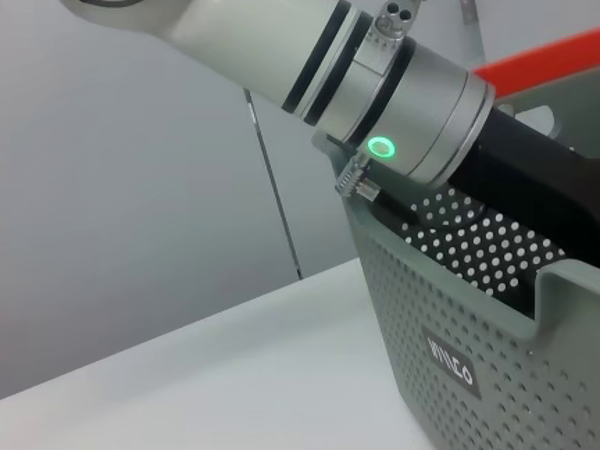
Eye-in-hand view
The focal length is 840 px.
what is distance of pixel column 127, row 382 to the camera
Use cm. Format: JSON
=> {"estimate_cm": 71.1}
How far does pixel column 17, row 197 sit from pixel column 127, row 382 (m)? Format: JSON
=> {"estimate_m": 0.239}
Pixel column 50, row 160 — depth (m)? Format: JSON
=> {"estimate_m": 0.823}
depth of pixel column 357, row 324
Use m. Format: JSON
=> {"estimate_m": 0.697}
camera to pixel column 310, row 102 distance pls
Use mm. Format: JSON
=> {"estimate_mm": 410}
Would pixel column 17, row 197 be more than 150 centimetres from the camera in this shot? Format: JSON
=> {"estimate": false}
